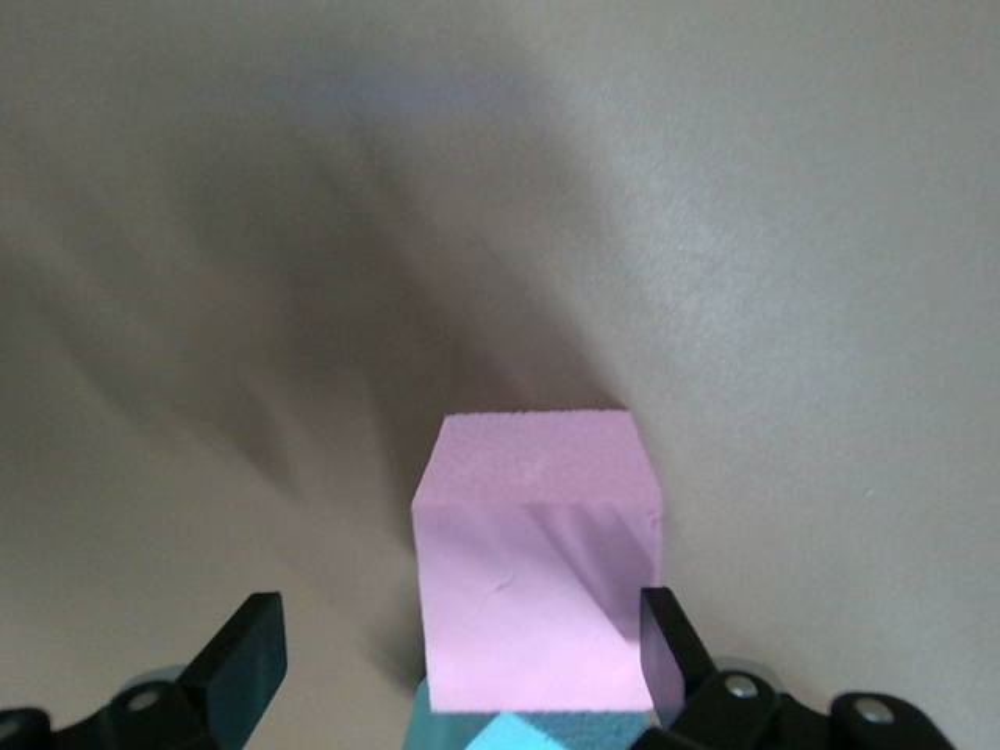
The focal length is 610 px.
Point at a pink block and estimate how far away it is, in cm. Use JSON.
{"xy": [539, 507], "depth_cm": 13.9}
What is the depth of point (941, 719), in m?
0.222
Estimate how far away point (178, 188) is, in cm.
18.2
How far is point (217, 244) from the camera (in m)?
0.186
